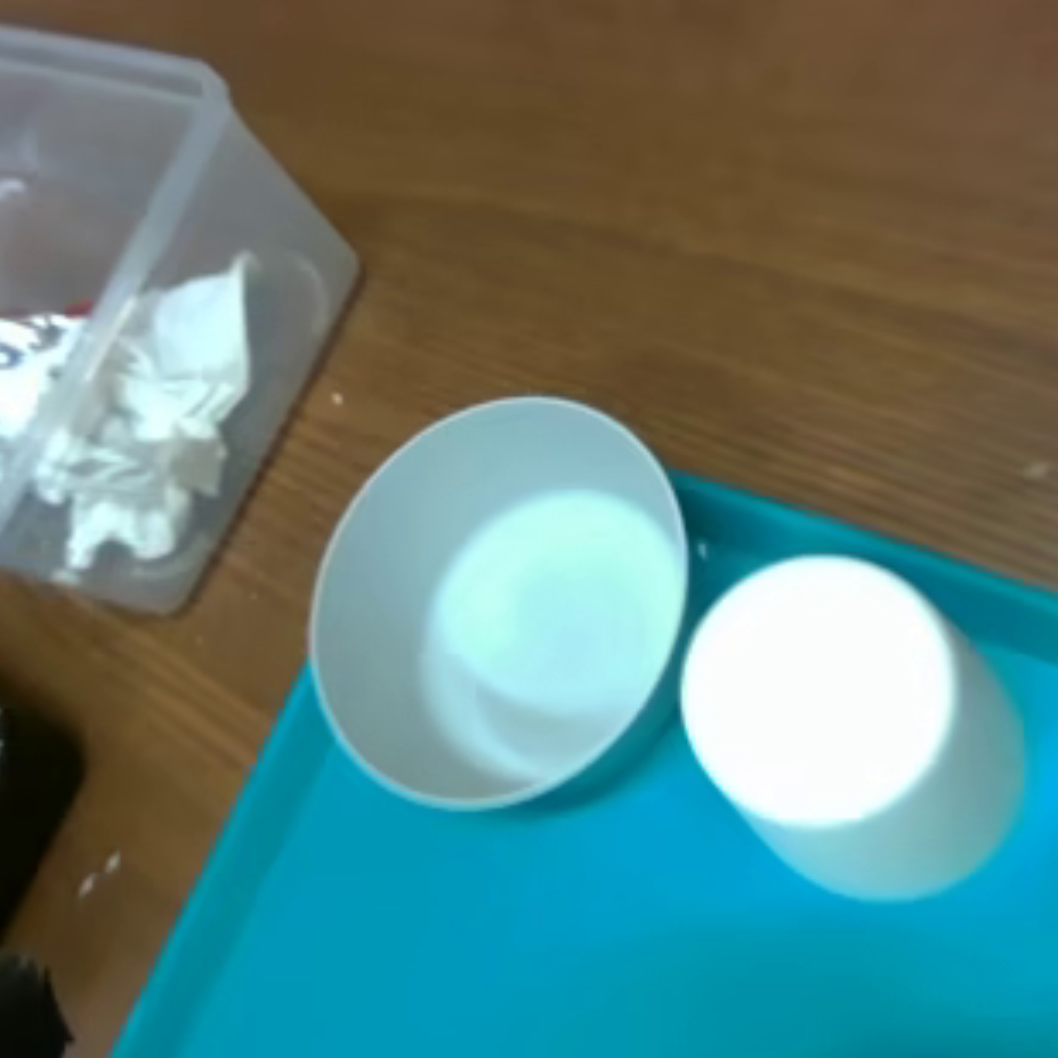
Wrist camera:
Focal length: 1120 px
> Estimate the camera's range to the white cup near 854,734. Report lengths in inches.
I'd say 8.6 in.
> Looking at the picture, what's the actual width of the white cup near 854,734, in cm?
Approximately 5.6 cm.
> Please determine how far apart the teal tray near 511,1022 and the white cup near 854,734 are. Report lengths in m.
My estimate is 0.156 m.
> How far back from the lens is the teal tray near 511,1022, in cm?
About 32.0 cm.
